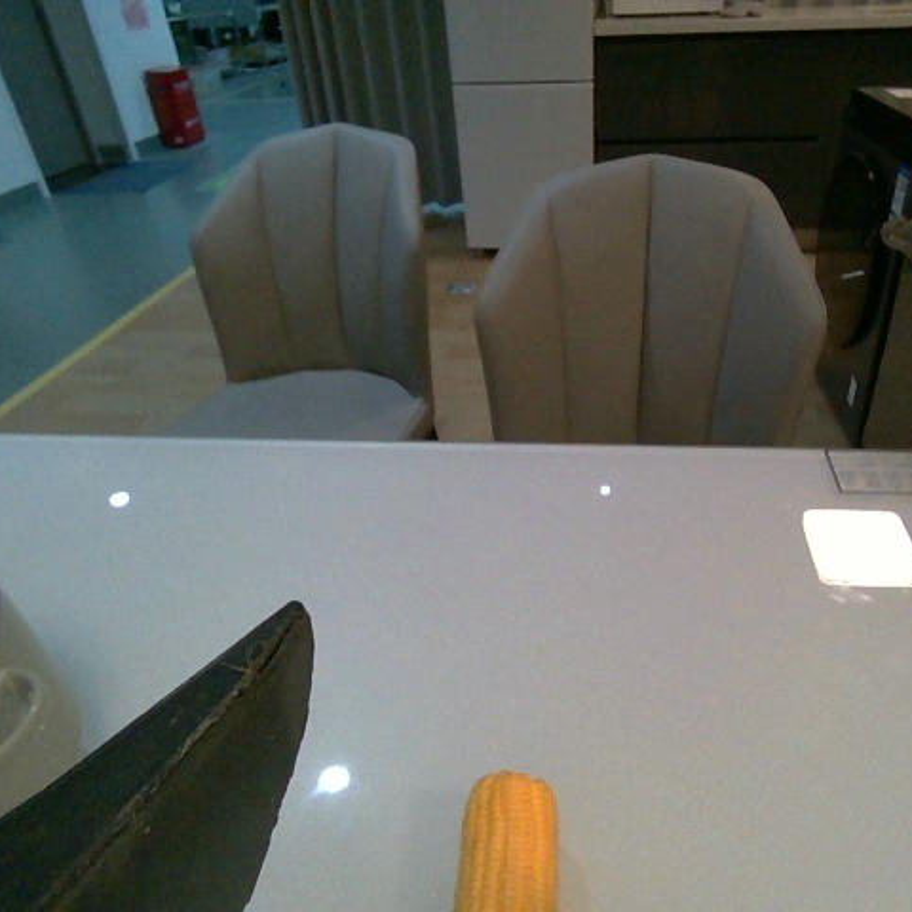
If air were blown at the pot seen at (x=14, y=707) from the photo's middle outward, which way would the pot seen at (x=14, y=707) be pushed, right or left?
=> Left.
If you swept your gaze across the photo from one side edge to the other, which edge, right or left, should you start from to reach the pot seen at (x=14, y=707) as late as possible?
=> Right.
